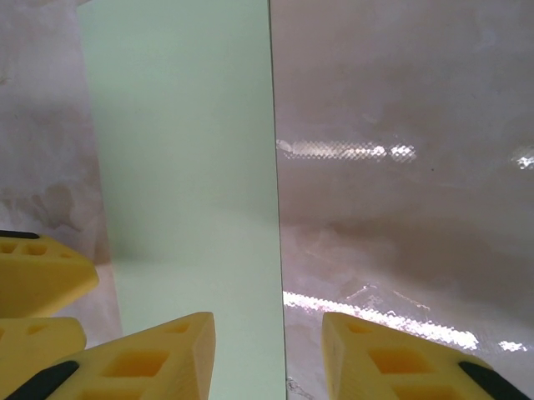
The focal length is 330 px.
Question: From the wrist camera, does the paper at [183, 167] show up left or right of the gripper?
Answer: Left, as far as I can tell.

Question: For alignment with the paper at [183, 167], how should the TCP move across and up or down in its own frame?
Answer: You'd move 3.5 centimeters to the left and 2.7 centimeters up.

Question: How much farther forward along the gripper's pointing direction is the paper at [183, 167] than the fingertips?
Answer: I'd say 6.1 centimeters.

